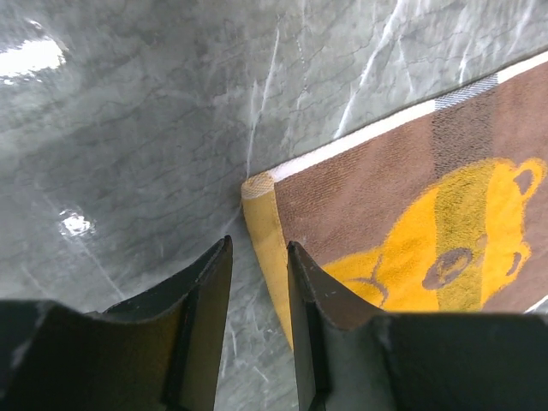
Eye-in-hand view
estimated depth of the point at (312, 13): 137 millimetres
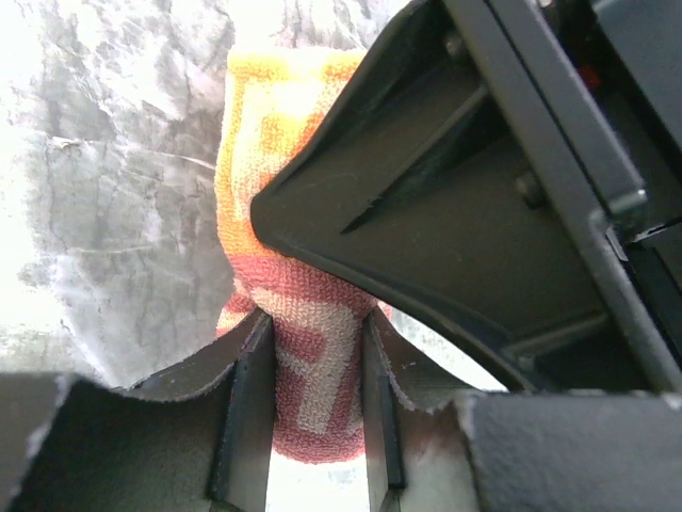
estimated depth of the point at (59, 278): 125 millimetres
